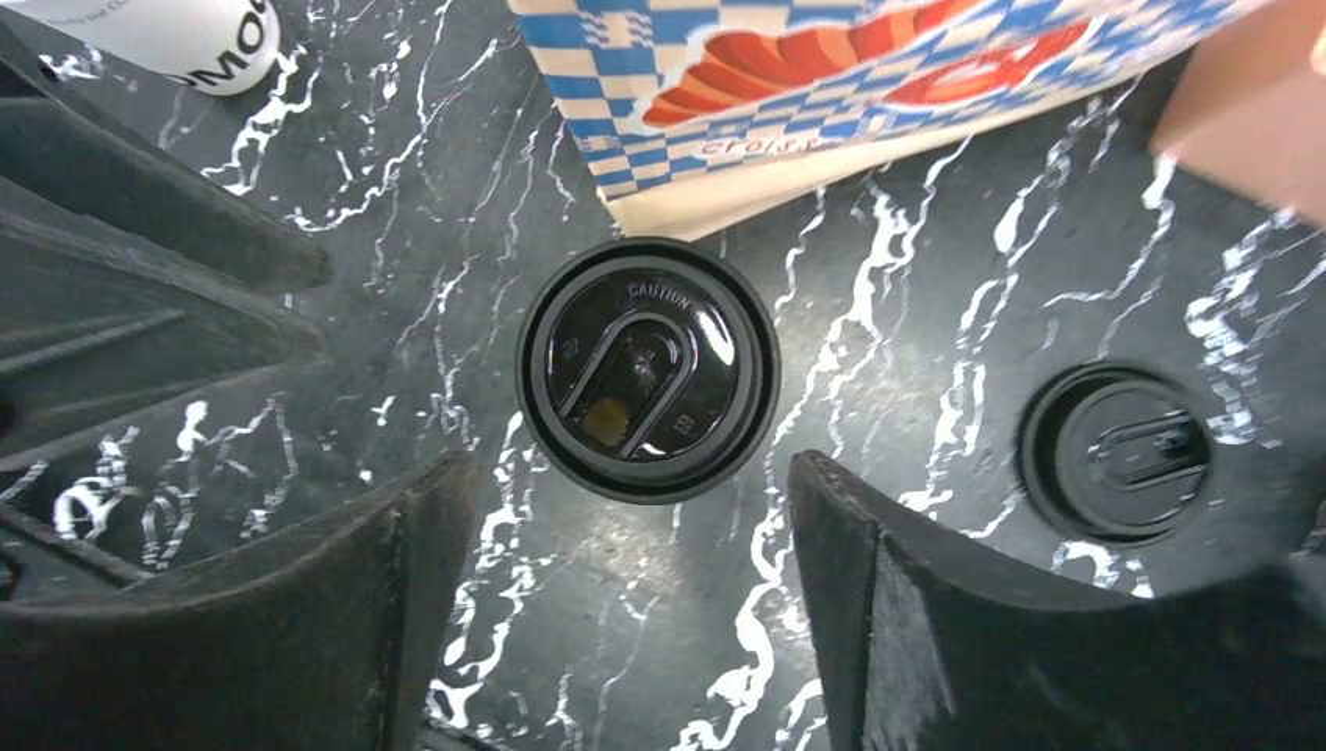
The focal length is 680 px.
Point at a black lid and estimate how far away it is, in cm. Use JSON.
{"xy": [646, 368], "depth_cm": 21.5}
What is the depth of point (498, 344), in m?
0.342
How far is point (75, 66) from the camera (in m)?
0.356
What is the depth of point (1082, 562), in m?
0.324
